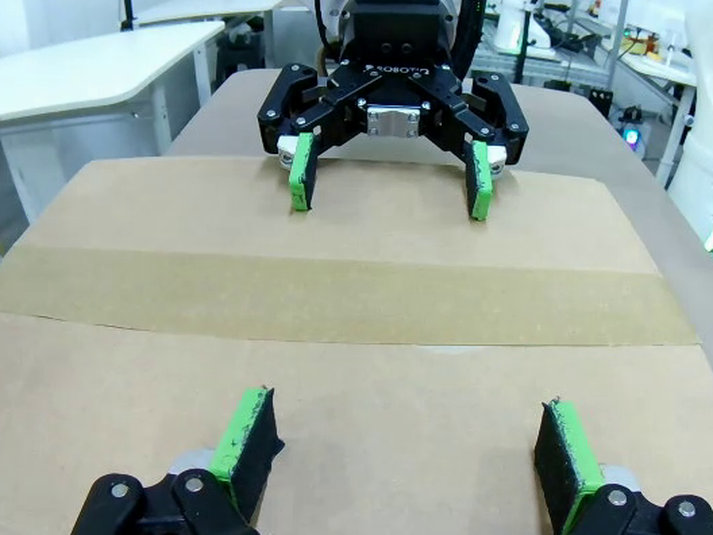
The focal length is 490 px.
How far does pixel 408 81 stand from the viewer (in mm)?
273

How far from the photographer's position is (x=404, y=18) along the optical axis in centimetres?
25.3

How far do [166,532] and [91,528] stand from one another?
1.9 cm

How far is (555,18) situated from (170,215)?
2325mm

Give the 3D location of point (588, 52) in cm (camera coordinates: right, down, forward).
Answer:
(86.2, -82.1, 158.1)

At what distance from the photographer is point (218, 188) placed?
0.26m

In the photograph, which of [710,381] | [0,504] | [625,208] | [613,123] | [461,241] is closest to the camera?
[0,504]

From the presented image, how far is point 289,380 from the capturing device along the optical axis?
15.9cm

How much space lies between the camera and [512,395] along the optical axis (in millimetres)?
153

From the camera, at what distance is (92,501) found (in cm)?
8.3

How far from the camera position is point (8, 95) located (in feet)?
2.71

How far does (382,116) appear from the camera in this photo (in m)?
0.27

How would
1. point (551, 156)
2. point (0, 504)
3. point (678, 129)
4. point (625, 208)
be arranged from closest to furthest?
point (0, 504), point (625, 208), point (551, 156), point (678, 129)

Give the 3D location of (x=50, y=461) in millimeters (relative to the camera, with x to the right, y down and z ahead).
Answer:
(-97, 60, 125)

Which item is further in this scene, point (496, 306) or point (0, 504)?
point (496, 306)

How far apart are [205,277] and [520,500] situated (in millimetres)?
149

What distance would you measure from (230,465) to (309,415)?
0.154ft

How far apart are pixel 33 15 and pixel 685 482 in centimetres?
185.1

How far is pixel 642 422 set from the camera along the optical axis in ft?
0.46

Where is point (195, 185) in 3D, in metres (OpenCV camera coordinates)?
(-0.091, -0.046, 0.263)

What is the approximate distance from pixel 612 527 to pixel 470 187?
0.19 metres

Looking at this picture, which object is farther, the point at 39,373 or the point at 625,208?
the point at 625,208

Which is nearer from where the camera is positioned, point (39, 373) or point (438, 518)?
point (438, 518)
